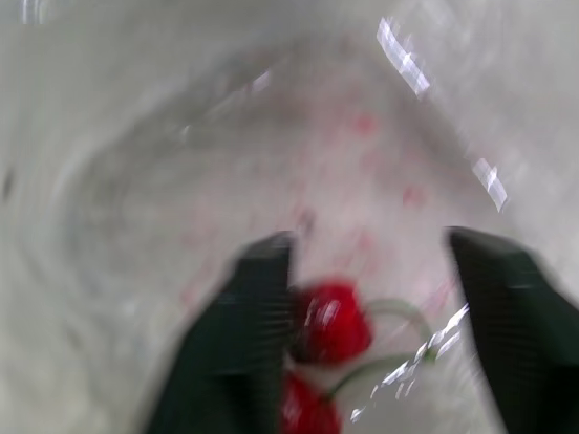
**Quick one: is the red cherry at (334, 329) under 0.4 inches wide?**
no

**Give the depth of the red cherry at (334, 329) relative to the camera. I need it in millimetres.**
127 millimetres

